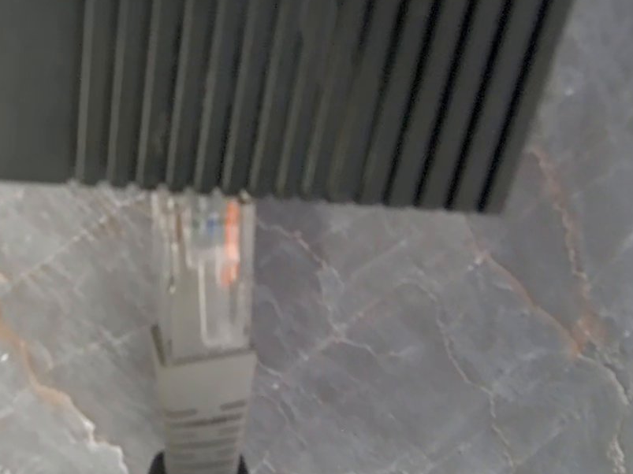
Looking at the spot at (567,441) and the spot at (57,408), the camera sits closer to the spot at (57,408).
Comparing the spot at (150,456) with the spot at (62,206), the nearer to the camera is the spot at (62,206).
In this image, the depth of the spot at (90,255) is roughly 0.080 m.
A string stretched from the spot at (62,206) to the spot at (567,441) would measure 0.127 m.
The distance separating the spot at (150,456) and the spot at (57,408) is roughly 0.021 m.
